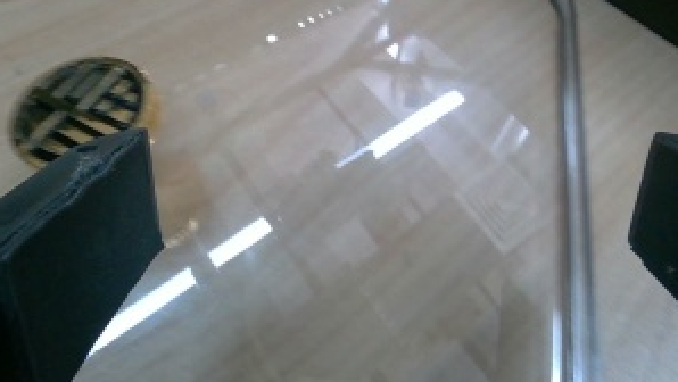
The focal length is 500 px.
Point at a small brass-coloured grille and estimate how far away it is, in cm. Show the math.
Location: (80, 108)
Edges: (9, 131), (145, 80)
Apparent size = sqrt((145 - 9)^2 + (131 - 80)^2) = 145 px
Actual size ≈ 3.2 cm
Distance from the camera = focal length * actual size / apparent size = 500 * 3.2 / 145 = 11.0 cm
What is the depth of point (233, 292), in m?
0.12
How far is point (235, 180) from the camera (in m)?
0.14
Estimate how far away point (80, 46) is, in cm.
17.0
